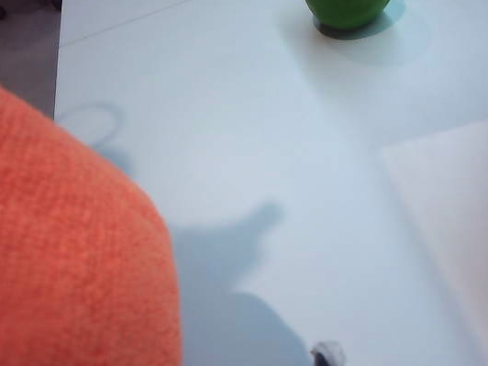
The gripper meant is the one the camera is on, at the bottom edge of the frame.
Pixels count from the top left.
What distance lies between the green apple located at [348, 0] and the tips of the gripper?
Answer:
314 mm
